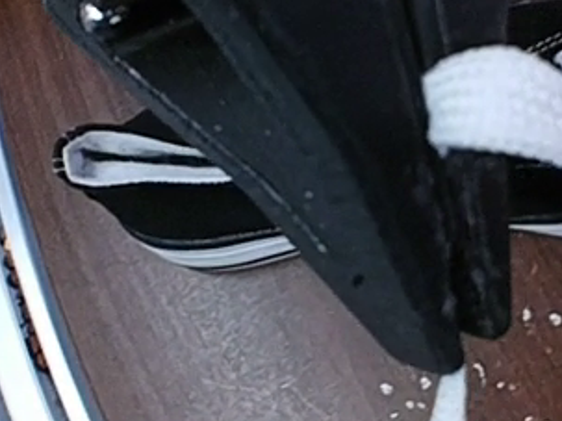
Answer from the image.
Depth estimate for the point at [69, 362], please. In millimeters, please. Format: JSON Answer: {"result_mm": 244}
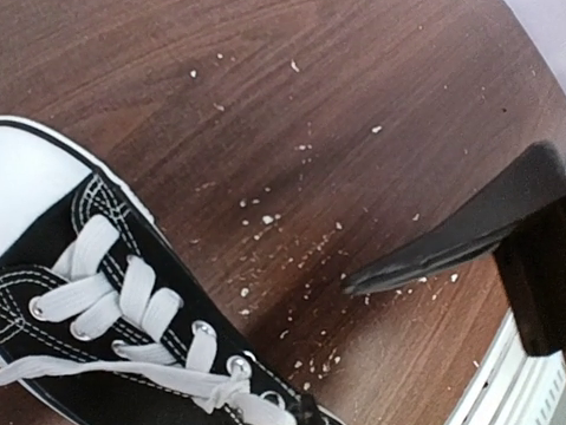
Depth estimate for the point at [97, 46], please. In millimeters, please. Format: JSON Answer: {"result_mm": 188}
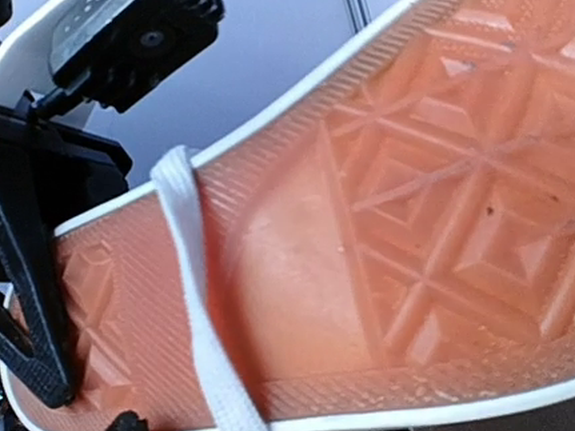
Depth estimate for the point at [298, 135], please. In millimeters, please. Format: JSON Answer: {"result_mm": 91}
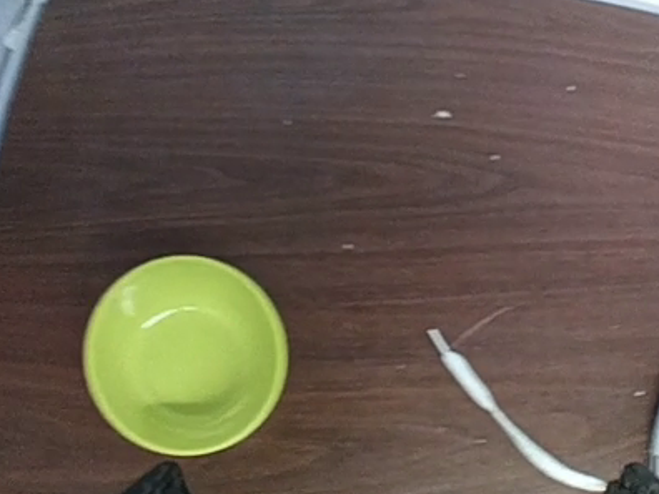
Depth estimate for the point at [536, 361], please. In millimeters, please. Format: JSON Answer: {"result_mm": 373}
